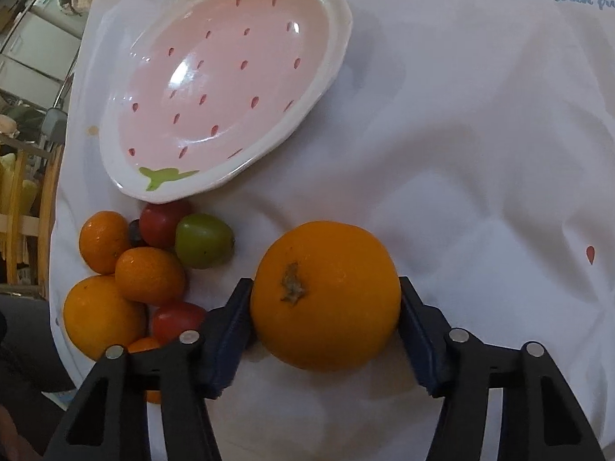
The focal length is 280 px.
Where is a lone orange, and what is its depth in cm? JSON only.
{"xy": [325, 301], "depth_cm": 8.3}
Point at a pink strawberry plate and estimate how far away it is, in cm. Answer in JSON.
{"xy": [341, 14], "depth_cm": 13.1}
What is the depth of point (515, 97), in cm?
10.9
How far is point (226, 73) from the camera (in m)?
0.167
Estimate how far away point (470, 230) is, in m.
0.111
